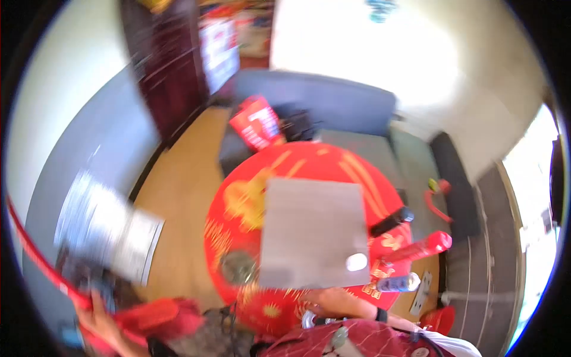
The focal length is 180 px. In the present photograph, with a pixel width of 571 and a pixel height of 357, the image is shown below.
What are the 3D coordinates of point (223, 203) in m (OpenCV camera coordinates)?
(-0.265, 0.099, 0.735)

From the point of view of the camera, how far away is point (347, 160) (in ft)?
2.908

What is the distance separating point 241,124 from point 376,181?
2.525 feet

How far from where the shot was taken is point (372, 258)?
2.118ft

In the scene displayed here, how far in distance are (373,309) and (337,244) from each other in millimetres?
366

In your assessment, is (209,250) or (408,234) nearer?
(209,250)

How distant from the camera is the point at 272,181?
780mm

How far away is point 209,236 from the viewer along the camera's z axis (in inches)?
25.59

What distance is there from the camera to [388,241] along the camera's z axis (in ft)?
2.271

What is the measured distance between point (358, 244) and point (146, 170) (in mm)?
1674

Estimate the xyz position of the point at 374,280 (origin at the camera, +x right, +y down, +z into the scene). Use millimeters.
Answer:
(363, 416, 605)

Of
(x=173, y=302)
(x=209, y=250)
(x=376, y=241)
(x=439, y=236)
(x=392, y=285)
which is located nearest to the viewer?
(x=173, y=302)

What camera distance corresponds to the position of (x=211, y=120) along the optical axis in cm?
167.3

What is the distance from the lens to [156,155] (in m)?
1.357

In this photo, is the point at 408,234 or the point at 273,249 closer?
the point at 273,249

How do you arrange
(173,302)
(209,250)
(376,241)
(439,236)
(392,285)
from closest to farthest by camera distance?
(173,302) → (439,236) → (392,285) → (209,250) → (376,241)

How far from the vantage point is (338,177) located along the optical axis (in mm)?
803

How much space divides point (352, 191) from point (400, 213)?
0.256m

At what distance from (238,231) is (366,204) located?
555 mm

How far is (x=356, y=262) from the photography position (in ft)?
1.913

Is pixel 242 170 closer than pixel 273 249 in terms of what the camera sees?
No

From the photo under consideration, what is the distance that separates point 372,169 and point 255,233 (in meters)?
0.647

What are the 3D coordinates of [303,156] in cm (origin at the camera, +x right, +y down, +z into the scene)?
(8.5, -11.2, 87.6)
